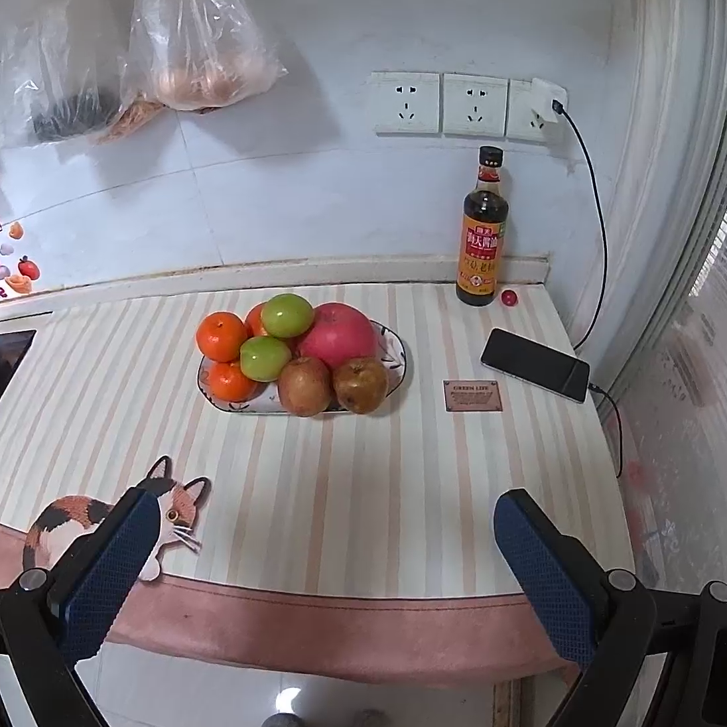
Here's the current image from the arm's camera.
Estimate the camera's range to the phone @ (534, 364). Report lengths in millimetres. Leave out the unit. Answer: 518
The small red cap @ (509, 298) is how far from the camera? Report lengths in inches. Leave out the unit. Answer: 23.5
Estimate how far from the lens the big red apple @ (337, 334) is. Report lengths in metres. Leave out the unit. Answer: 0.486
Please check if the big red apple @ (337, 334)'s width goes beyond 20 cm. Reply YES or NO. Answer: NO
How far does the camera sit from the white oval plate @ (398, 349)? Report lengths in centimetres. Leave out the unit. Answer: 53.8
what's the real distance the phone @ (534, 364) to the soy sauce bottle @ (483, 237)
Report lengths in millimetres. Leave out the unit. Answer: 190
